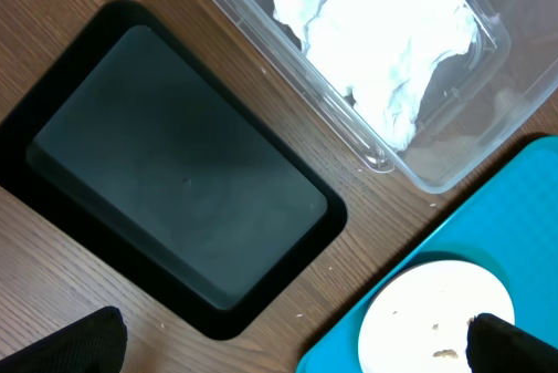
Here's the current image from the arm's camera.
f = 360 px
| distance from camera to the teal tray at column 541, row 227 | 41.5 cm |
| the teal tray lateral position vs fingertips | Right by 28.3 cm |
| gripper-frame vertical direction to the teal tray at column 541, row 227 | Down |
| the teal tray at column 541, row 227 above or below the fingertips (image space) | Above |
